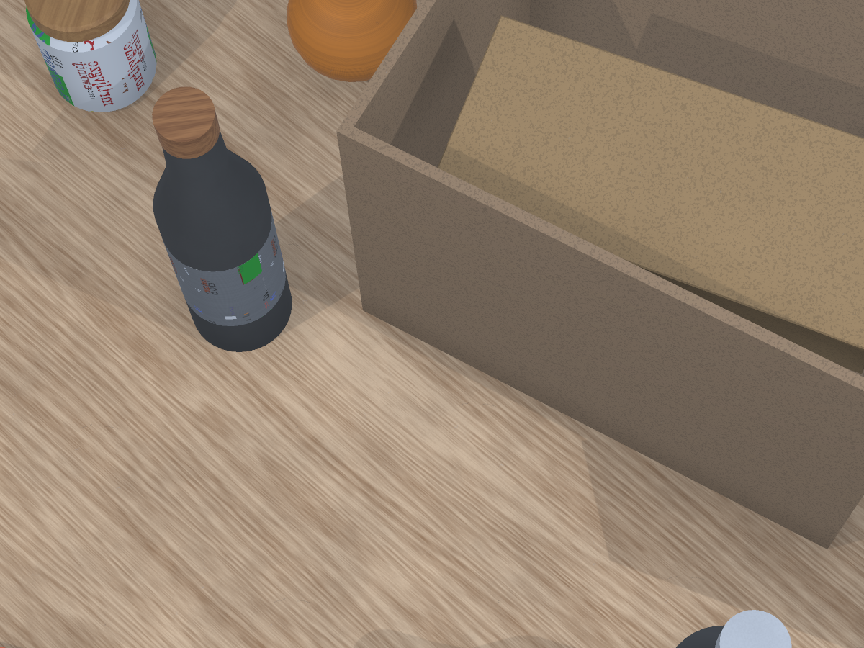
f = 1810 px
Prompt: From where the camera is, is the bottle seen at [217, 228] the more distant one compared to the spot at [145, 189]? Return a boolean.
Response: false

Prompt: The spot at [168, 423] to the spot at [633, 217], how far, in cm? A rough figure will do.
Response: It comes to 32 centimeters.

Prompt: Let me know the depth of the spot at [9, 599]. (Unit: cm) A rough figure will do.
Response: Around 101 centimeters.

Prompt: Which one is more in the foreground, the spot at [803, 281] or the spot at [723, 74]?
Response: It's the spot at [803, 281].

Prompt: As seen in the photo, which lies farther from the camera: the spot at [168, 423] or the spot at [633, 217]?
Response: The spot at [168, 423] is further.

Prompt: Quick one: depth of the spot at [692, 225], in cm? A rough figure will do.
Response: Its depth is about 86 centimeters.

Prompt: The spot at [145, 189] from the bottle seen at [217, 228], distance, in cm? A rough figure will do.
Response: About 20 centimeters.

